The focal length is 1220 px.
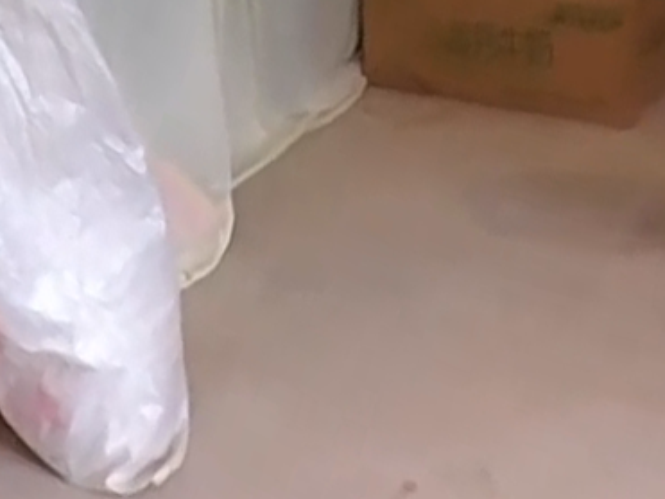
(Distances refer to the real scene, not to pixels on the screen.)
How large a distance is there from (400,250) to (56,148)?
734 mm

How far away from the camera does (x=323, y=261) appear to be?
1868 millimetres

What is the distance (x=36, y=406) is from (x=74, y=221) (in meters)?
0.21

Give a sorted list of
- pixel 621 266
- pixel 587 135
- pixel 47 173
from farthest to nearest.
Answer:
pixel 587 135 → pixel 621 266 → pixel 47 173

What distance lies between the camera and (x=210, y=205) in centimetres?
183.0

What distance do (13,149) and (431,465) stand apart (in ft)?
1.83

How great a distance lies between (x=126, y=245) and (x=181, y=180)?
1.738 ft

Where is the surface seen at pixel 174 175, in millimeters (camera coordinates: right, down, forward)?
(-234, -110, 1795)

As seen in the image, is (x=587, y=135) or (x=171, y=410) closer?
(x=171, y=410)

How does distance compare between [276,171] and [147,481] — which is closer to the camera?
[147,481]

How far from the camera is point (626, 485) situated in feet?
4.35

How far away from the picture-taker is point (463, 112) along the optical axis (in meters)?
2.17

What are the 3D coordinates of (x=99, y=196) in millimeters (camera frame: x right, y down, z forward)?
(-244, -55, 1260)

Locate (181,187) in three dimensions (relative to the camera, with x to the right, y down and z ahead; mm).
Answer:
(-224, -92, 1805)

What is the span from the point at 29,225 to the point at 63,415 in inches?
8.48

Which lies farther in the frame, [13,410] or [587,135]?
[587,135]

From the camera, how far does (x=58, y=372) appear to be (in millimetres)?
1253

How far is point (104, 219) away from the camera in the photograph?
1266 mm

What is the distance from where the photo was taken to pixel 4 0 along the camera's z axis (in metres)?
1.14

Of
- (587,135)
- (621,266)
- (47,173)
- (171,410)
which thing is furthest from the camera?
(587,135)

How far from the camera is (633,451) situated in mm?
1382

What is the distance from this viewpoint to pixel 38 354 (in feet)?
4.08

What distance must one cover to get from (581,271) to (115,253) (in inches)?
30.32
